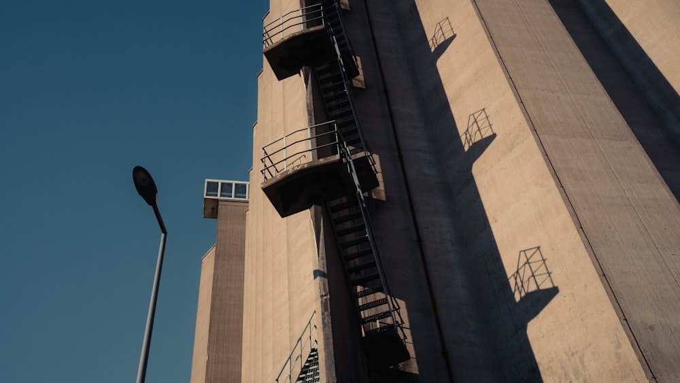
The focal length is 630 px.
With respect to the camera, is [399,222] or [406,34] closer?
[399,222]

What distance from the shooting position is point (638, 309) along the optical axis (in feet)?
47.5

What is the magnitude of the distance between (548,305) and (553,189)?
317 centimetres

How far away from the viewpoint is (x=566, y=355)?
15398 mm

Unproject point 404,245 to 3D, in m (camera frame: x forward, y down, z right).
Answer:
(19.77, 1.70, 2.01)

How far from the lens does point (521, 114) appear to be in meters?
19.4

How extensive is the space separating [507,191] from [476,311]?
12.2ft

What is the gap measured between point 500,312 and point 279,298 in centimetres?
660

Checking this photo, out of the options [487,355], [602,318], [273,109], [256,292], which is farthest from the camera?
[273,109]

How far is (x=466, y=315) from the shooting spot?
18.5m

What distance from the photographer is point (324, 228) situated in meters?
15.4

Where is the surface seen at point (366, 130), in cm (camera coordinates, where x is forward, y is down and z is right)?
(2325, -223, 96)

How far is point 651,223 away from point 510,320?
4478mm

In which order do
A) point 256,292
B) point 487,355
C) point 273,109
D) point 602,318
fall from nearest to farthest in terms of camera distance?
point 602,318
point 487,355
point 256,292
point 273,109

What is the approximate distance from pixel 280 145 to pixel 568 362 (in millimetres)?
12734

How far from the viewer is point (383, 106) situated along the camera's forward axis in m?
24.5

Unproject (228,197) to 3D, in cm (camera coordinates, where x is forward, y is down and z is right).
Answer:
(3469, 34, -614)

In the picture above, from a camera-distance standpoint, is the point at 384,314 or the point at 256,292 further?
the point at 256,292

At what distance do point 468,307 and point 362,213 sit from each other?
181 inches

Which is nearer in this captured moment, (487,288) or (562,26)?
(487,288)

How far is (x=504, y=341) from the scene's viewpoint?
17.5 metres

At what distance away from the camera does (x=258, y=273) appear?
71.8 ft

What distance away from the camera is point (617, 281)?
49.3 ft
